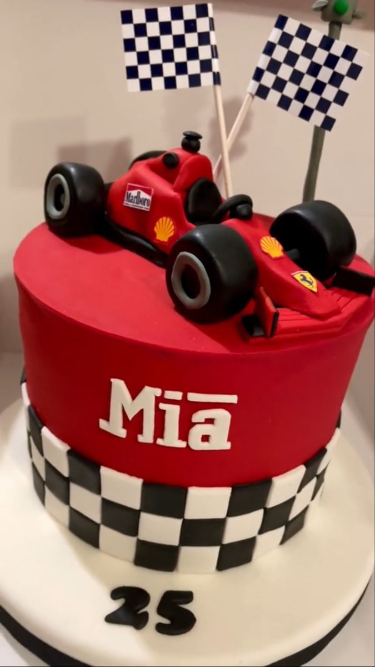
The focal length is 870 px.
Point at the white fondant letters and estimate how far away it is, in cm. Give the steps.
Position in the image: (145, 403)
Endpoints: (109, 406), (229, 427)
Apparent span = sqrt((229 - 109)^2 + (427 - 406)^2) = 122 px
True span ≈ 6.4 cm
Depth = focal length * true span / apparent span = 870 * 6.4 / 122 = 45.6 cm
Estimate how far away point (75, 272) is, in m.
0.50
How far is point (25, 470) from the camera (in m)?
0.56
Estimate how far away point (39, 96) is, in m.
0.62
